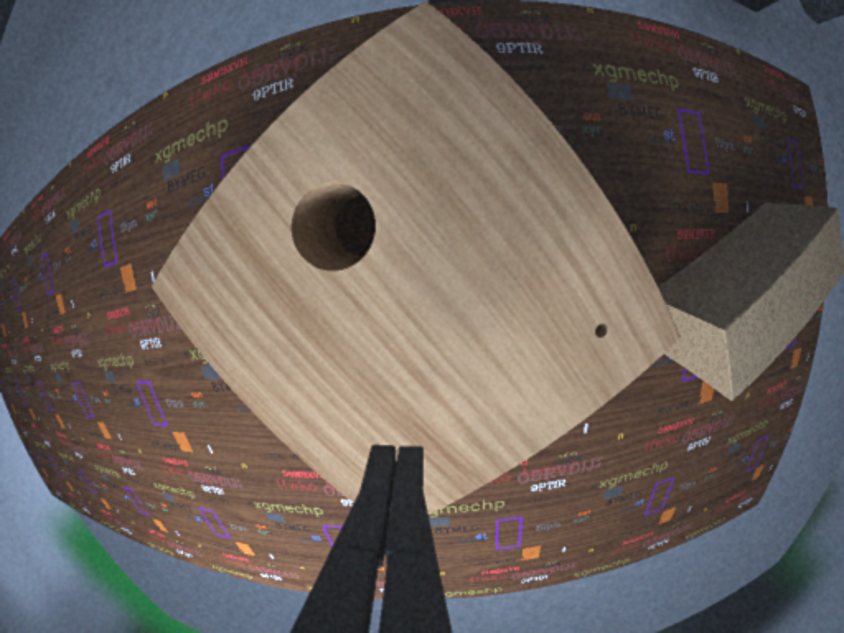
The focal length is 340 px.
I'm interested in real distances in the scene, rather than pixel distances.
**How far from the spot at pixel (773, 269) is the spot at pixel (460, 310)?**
Around 17.8 cm

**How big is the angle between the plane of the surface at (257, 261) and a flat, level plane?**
Around 0°

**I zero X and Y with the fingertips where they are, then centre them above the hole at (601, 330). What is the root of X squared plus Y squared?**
Around 8.9 cm

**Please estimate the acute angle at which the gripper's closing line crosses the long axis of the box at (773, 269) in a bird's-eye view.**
Around 32°

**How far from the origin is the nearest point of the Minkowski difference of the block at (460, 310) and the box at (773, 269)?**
Around 1.8 cm

